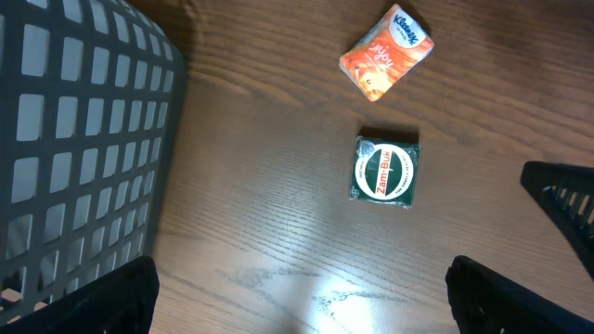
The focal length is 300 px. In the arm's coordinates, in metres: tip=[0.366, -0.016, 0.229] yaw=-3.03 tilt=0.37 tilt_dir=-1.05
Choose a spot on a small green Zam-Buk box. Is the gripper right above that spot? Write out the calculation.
Small green Zam-Buk box: pixel (386, 159)
Spot straight below the gripper: (331, 172)
Gap right in the image ≈ 0.054 m
Gap up in the image ≈ 0.018 m
Image right, in the arm's axes = (cos(yaw), sin(yaw)) = (cos(-3.03), sin(-3.03)) = (-0.994, -0.111)
Image up, in the arm's axes = (-sin(yaw), cos(yaw)) = (0.111, -0.994)
Move = gap right × image right + gap up × image up = 0.054 × (-0.994, -0.111) + 0.018 × (0.111, -0.994) = (-0.052, -0.024) m
Target = tip + move = (0.366, -0.016) + (-0.052, -0.024) = (0.314, -0.040) m
Length of the move = √((-0.052)² + (-0.024)²) = 0.057 m
Lined up (within 0.02 m)? 0.057 ≥ 0.02, so no
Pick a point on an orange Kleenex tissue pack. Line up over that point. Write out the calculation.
Orange Kleenex tissue pack: pixel (396, 44)
Spot straight below the gripper: (331, 172)
Gap right in the image ≈ 0.057 m
Gap up in the image ≈ 0.122 m
Image right, in the arm's axes = (cos(yaw), sin(yaw)) = (cos(-3.03), sin(-3.03)) = (-0.994, -0.111)
Image up, in the arm's axes = (-sin(yaw), cos(yaw)) = (0.111, -0.994)
Move = gap right × image right + gap up × image up = 0.057 × (-0.994, -0.111) + 0.122 × (0.111, -0.994) = (-0.043, -0.128) m
Target = tip + move = (0.366, -0.016) + (-0.043, -0.128) = (0.323, -0.144) m
Length of the move = √((-0.043)² + (-0.128)²) = 0.135 m
Already lined up (within 0.02 m)? 0.135 ≥ 0.02, so no
